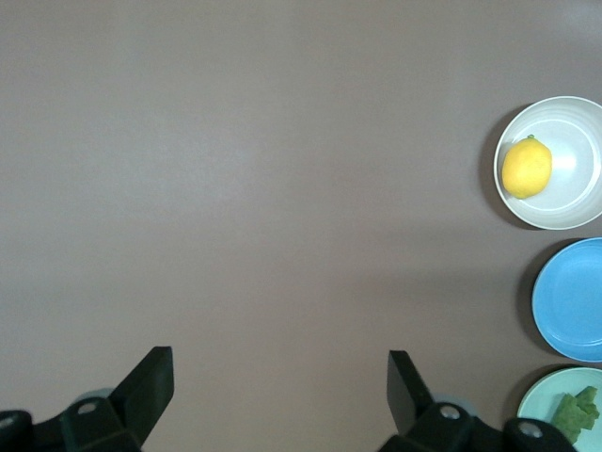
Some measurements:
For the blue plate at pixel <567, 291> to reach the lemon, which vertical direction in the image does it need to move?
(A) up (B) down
(A) up
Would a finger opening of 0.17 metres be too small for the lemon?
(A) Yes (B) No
(B) No
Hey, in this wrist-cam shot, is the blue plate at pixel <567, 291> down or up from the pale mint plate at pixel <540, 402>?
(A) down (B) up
(B) up
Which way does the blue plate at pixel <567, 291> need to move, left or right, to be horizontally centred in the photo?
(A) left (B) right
(A) left
